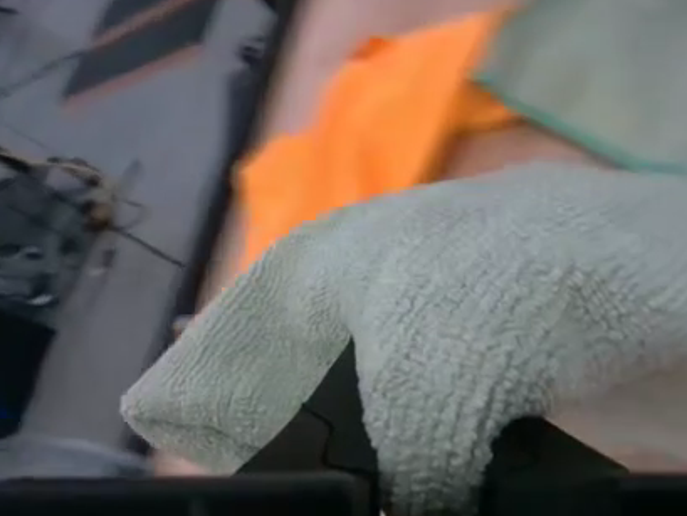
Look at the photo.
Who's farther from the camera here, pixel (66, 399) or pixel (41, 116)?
pixel (41, 116)

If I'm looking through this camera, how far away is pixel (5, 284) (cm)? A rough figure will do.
about 263 centimetres

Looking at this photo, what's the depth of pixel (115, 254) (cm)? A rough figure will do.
about 228 centimetres

